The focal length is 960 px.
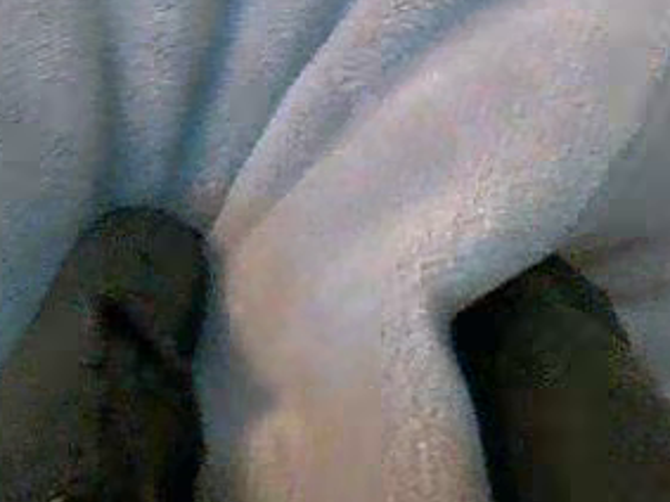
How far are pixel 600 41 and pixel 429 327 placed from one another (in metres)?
0.032

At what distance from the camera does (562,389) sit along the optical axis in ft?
0.225

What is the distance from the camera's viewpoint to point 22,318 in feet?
0.288

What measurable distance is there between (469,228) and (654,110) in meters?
0.023

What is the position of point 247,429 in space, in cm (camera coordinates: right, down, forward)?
(-0.7, 1.4, 7.5)

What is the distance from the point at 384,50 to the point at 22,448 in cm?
4.8

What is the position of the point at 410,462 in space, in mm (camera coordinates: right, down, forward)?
(5, 14, 67)

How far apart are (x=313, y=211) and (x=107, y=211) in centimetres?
2.3

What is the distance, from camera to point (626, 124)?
83 mm

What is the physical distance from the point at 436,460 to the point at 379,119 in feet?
0.110

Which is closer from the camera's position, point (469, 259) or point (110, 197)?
point (469, 259)

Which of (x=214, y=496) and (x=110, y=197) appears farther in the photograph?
(x=110, y=197)

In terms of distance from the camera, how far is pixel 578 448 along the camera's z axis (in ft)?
0.214

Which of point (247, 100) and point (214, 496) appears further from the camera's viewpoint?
point (247, 100)

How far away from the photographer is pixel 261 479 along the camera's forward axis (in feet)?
0.233

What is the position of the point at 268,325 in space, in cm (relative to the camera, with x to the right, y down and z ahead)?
(-0.6, 0.6, 8.1)

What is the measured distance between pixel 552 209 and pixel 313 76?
2.6 cm

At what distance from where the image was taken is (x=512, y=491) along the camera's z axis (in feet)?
0.221

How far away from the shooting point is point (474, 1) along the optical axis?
0.289 feet

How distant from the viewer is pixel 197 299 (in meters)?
0.086

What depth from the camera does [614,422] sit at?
0.066m
